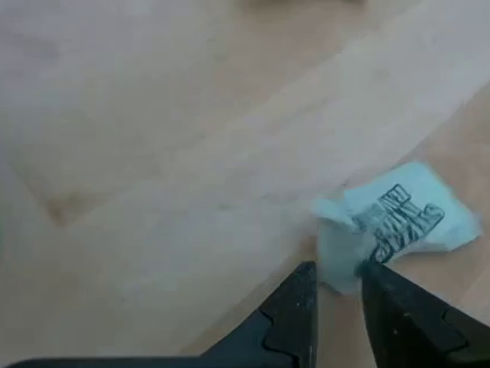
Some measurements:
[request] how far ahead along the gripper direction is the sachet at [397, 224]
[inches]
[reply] about 0.4 inches
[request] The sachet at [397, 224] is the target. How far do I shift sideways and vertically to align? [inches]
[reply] right: 0.8 inches, up: 0.4 inches
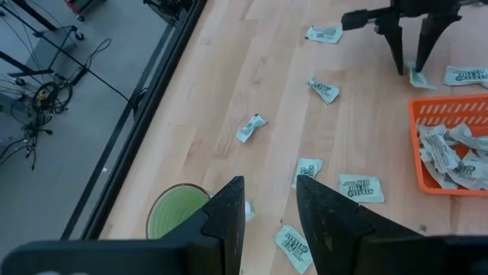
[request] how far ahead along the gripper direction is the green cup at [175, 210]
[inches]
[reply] about 5.4 inches
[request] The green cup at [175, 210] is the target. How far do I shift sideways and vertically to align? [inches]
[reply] left: 3.5 inches, down: 4.5 inches
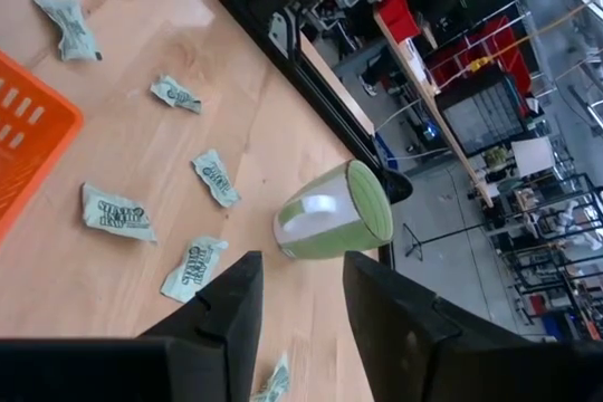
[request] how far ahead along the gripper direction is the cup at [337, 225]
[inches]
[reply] about 8.0 inches
